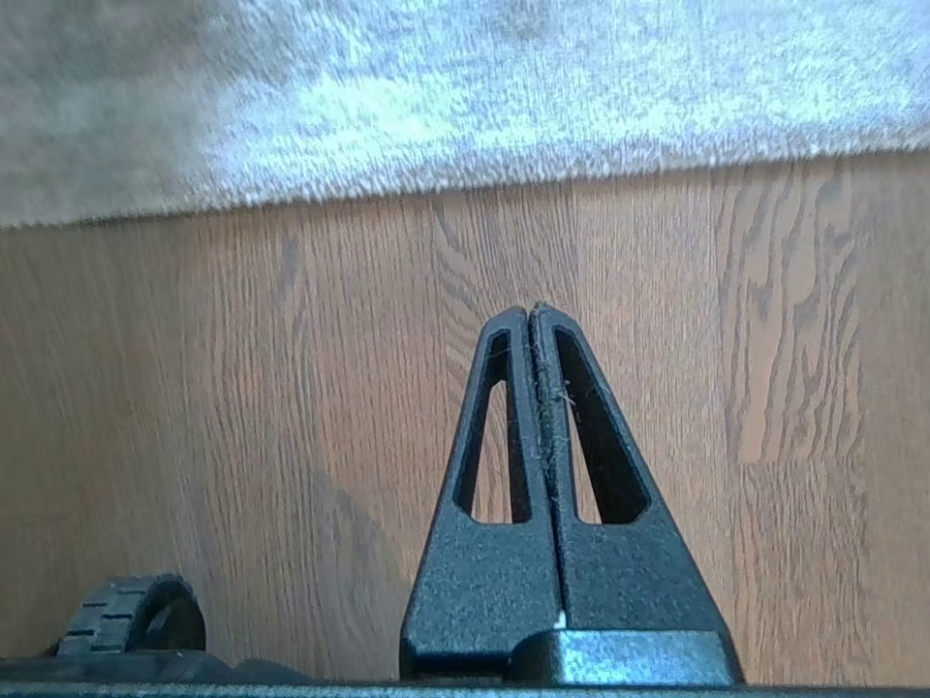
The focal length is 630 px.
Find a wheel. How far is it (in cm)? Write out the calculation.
Position in the image: (139, 614)
Endpoints: (73, 616), (200, 611)
Size in the image = sqrt((200 - 73)**2 + (616 - 611)**2) = 127 px
Real size ~ 10.4 cm
Depth = focal length * real size / size in the image = 630 * 10.4 / 127 = 51.6 cm
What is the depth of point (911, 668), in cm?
57.1
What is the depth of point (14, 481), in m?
0.60
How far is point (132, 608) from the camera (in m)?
0.50
